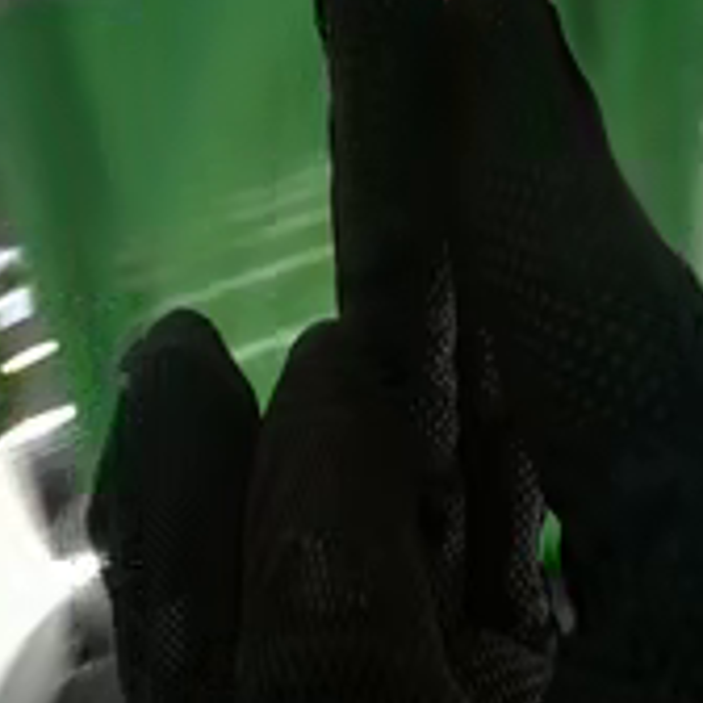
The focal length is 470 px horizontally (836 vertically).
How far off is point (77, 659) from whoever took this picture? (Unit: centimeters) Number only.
342.8
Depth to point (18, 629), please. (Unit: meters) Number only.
3.014
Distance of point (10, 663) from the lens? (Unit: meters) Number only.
2.920
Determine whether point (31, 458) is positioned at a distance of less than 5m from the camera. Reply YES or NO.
YES
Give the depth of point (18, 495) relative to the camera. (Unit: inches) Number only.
121.2
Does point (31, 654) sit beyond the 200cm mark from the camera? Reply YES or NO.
YES
